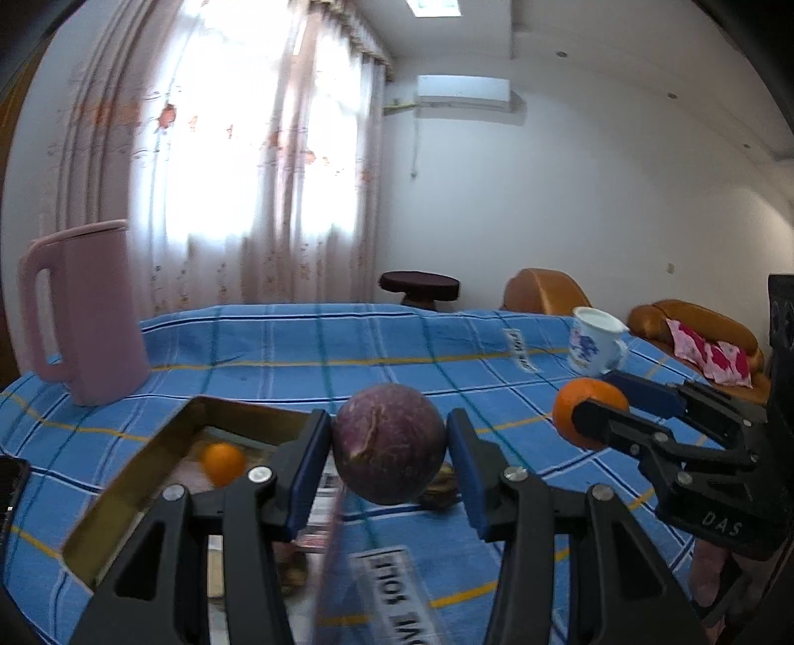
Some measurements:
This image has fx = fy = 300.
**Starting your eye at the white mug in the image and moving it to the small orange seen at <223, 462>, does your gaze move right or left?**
left

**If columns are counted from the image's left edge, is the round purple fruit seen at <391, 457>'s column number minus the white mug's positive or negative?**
negative

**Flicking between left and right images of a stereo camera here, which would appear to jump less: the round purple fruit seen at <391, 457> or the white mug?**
the white mug

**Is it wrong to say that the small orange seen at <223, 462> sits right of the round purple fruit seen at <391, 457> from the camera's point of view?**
yes

